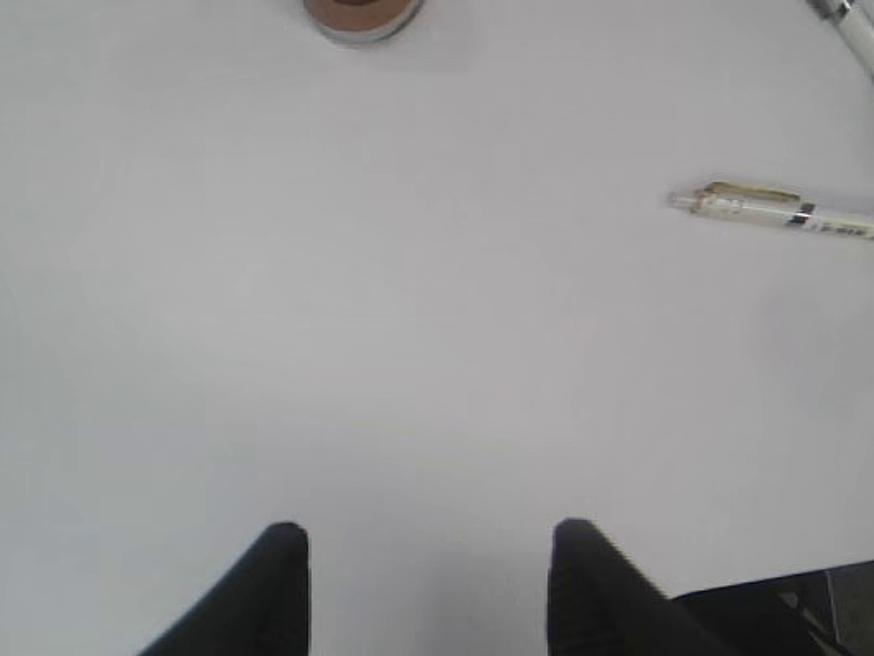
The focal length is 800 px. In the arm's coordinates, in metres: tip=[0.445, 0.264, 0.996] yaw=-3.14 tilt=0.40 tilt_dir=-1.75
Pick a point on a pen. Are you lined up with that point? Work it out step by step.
Pen: at (858, 28)
Spot straight below the gripper: (382, 455)
Error right in the image ≈ 0.213 m
Error up in the image ≈ 0.193 m
Image right, in the arm's axes = (cos(yaw), sin(yaw)) = (cos(-3.14), sin(-3.14)) = (-1.000, -0.002)
Image up, in the arm's axes = (-sin(yaw), cos(yaw)) = (0.002, -1.000)
Move = error right × image right + error up × image up = 0.213 × (-1.000, -0.002) + 0.193 × (0.002, -1.000) = (-0.213, -0.193) m
New position = tip + move = (0.445, 0.264) + (-0.213, -0.193) = (0.232, 0.071) m
Distance to move = √((-0.213)² + (-0.193)²) = 0.287 m
Lined up (within 0.02 m)? 0.287 ≥ 0.02, so no
